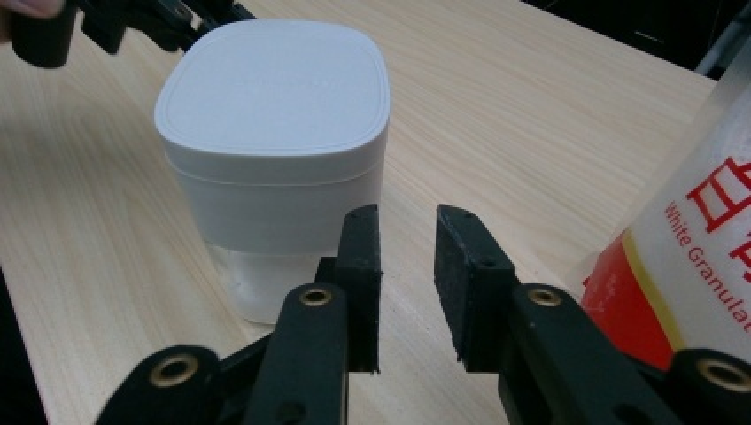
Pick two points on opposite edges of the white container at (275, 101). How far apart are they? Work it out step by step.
Real size: about 7.0 cm
Edge pixels: (188, 200), (388, 111)
Size in pixels = sqrt((388 - 188)^2 + (200 - 111)^2) = 219 px
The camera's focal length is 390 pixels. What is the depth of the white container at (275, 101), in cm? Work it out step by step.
Depth = focal length * real size / size in pixels = 390 * 7.0 / 219 = 12.5 cm
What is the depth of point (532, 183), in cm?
27.7
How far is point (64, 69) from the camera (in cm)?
33.1
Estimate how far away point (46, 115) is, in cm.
28.9
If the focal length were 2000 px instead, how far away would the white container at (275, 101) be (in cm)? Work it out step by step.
Depth = focal length * real size / size in pixels = 2000 * 7.0 / 219 = 63.9 cm
